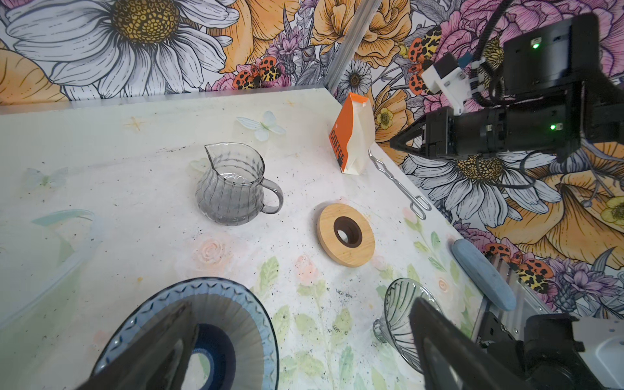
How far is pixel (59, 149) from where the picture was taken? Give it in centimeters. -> It's about 32.7 cm away.
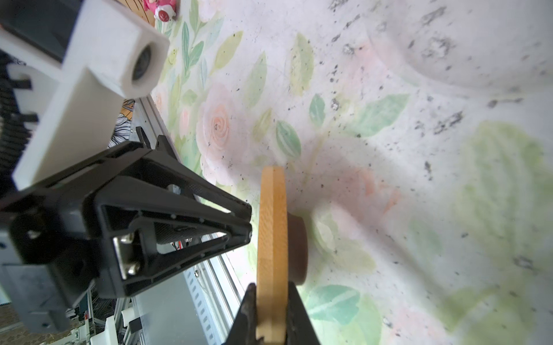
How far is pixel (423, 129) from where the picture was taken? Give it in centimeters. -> It's about 10.2 cm away.
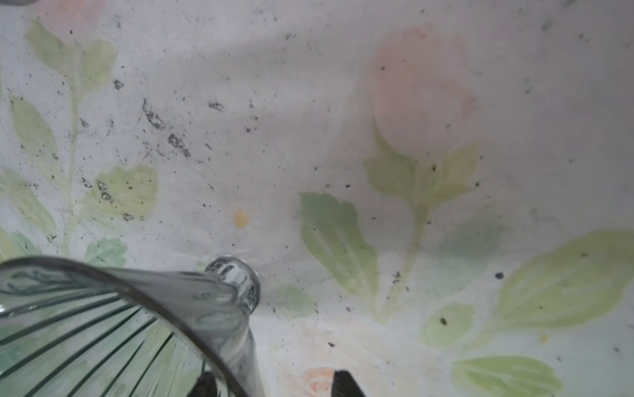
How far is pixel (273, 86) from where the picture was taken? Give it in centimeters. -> It's about 12.6 cm away.
